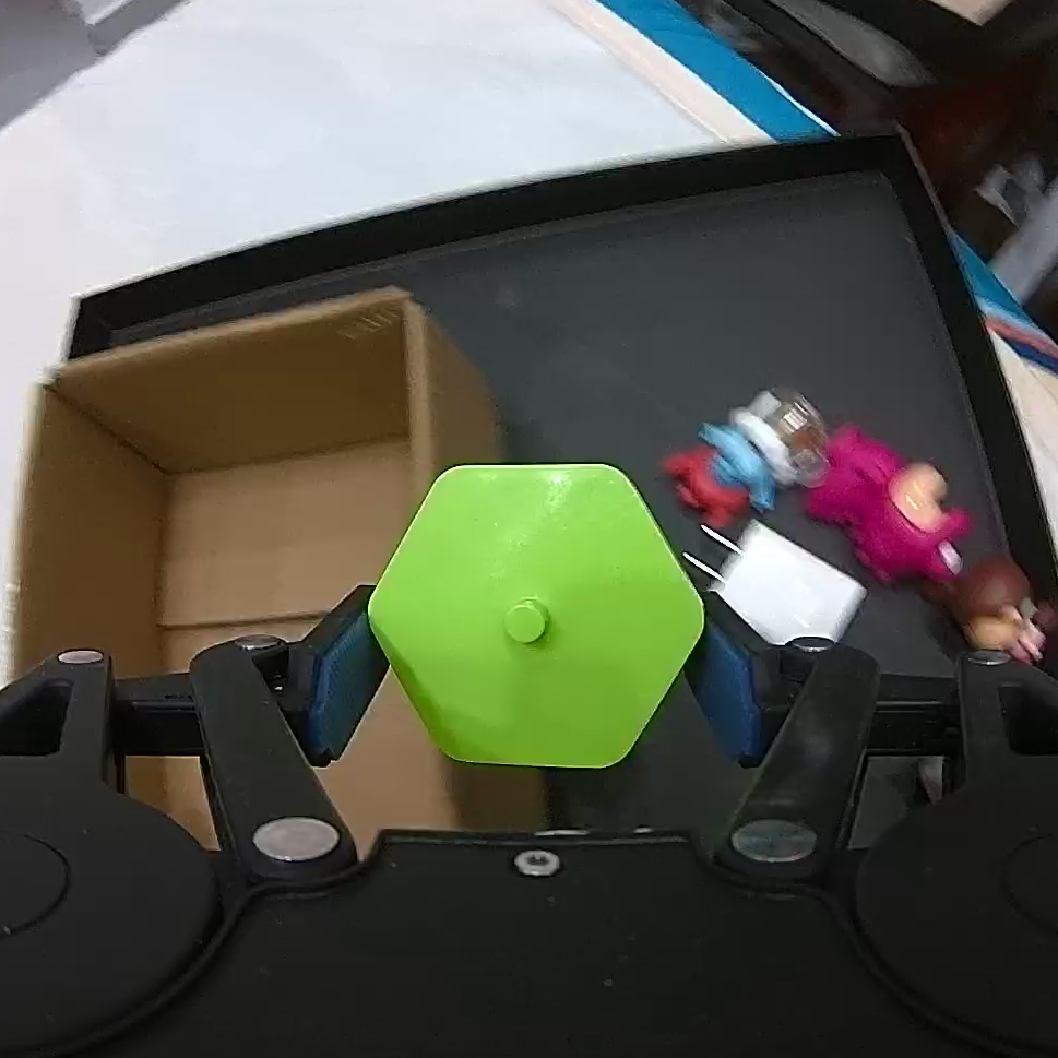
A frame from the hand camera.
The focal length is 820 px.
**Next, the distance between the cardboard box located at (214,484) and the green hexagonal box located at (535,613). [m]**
That's roughly 0.264 meters.

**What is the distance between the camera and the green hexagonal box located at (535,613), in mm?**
Depth: 115 millimeters.

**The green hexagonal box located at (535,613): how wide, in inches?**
I'd estimate 2.0 inches.

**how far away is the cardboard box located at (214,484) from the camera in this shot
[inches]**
Approximately 13.3 inches.

